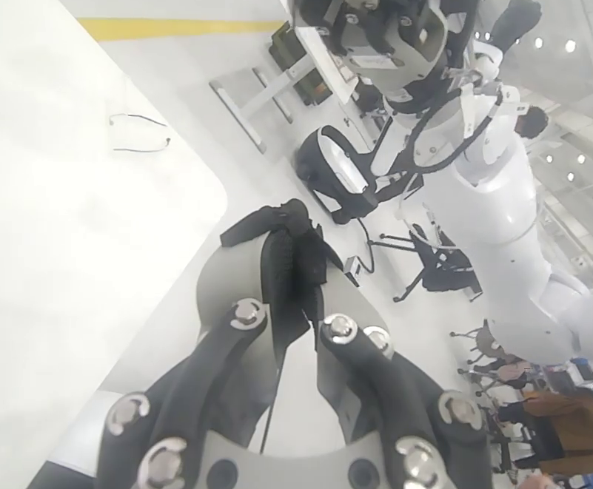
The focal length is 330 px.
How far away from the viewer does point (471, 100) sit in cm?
26.4

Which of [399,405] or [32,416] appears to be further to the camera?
[32,416]

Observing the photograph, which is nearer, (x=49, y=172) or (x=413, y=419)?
(x=413, y=419)

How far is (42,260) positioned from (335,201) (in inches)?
82.81

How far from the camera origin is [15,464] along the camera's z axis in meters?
0.225

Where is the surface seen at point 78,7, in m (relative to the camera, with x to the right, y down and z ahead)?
(-0.921, -1.001, 1.406)

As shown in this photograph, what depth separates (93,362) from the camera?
286 millimetres

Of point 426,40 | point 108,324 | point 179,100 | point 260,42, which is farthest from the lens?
point 260,42

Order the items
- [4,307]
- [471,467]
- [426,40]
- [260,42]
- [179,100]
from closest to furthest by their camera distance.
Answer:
[471,467] < [426,40] < [4,307] < [179,100] < [260,42]

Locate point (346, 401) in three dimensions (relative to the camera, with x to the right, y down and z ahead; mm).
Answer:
(13, 40, 83)

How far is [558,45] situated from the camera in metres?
5.256

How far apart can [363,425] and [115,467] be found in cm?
5.1

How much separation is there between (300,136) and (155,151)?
2.336 m

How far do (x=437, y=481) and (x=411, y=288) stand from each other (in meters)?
3.063

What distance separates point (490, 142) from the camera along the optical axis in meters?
0.303

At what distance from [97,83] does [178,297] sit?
0.912 m

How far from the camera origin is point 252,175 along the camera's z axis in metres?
1.870

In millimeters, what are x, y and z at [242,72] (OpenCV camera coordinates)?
(-380, -1225, 2345)

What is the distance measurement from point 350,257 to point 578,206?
204.11 inches

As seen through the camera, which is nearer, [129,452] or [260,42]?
[129,452]

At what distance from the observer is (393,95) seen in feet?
0.892

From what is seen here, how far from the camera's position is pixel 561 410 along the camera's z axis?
8.831ft

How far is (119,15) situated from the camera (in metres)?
1.585
